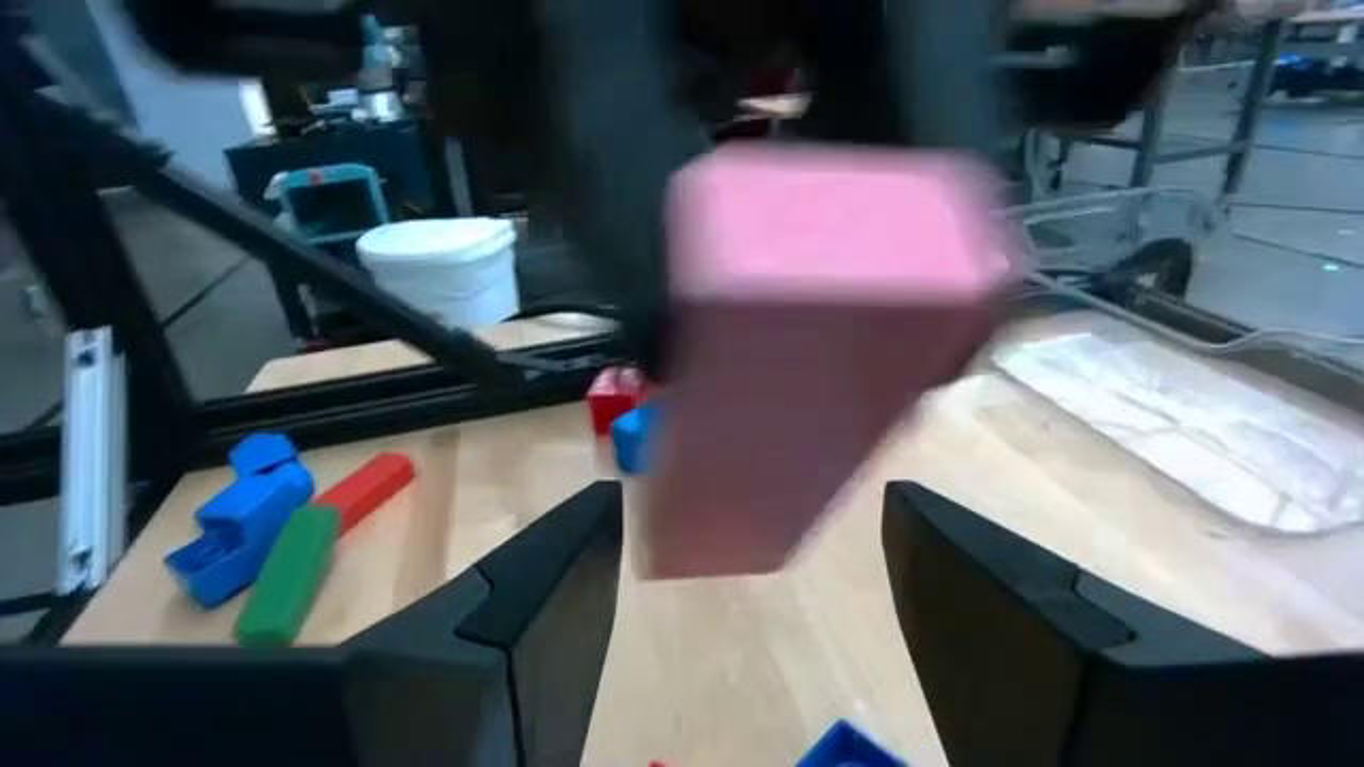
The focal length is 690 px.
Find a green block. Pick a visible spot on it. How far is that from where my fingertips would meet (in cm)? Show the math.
Where the fingertips would meet: at (753, 504), depth ≈ 10.9 cm
Green block: at (290, 578), depth ≈ 33.5 cm
Forward = object depth - fingertip depth = 33.5 - 10.9 = 22.6 cm
Right of the fingertips ≈ -20.4 cm
Down from the fingertips ≈ 7.5 cm
Distance = sqrt(forward^2 + right^2 + down^2) = sqrt(22.6^2 + (-20.4)^2 + 7.5^2) = 31.4 cm
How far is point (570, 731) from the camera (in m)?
0.078
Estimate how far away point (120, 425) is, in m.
0.423
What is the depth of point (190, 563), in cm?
34.7
